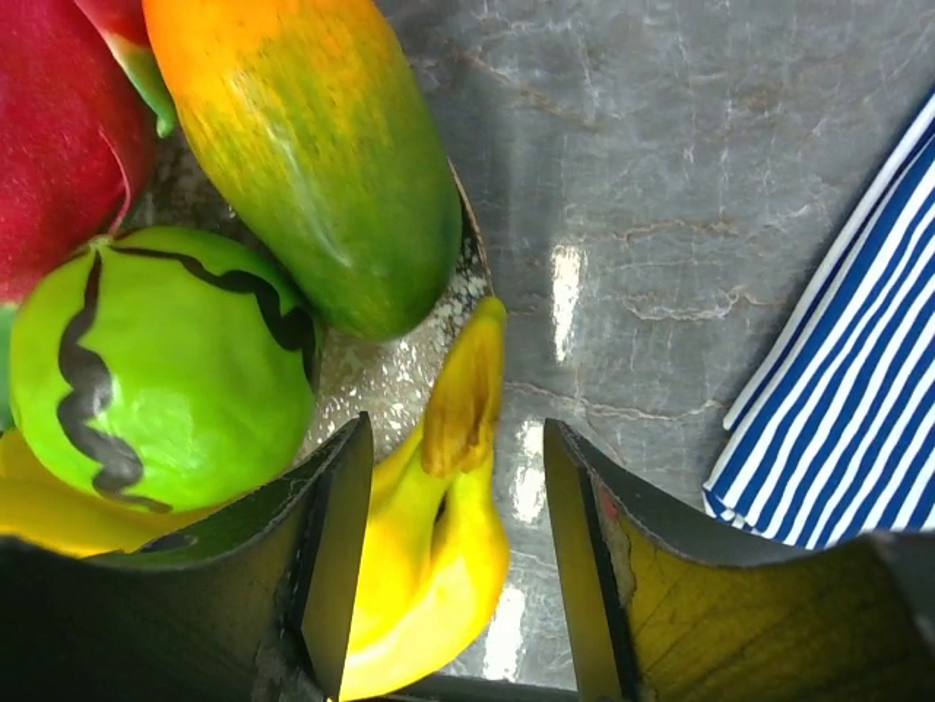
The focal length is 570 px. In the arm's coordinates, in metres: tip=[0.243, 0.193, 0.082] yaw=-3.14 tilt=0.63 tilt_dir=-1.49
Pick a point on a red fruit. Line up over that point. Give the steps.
Red fruit: at (76, 123)
Going straight down, the gripper lands at: (457, 431)
Gap right in the picture: about -0.090 m
Gap up in the picture: about 0.076 m
Picture right, in the arm's axes = (cos(yaw), sin(yaw)) = (cos(-3.14), sin(-3.14)) = (-1.000, -0.002)
Picture up, in the arm's axes = (-sin(yaw), cos(yaw)) = (0.002, -1.000)
Move = gap right * picture right + gap up * picture up = -0.090 * (-1.000, -0.002) + 0.076 * (0.002, -1.000) = (0.090, -0.076) m
Target = tip + move = (0.243, 0.193) + (0.090, -0.076) = (0.333, 0.117) m
Length of the move = sqrt(0.090^2 + (-0.076)^2) = 0.118 m
Already lined up (within 0.02 m)? 0.118 >= 0.02, so no
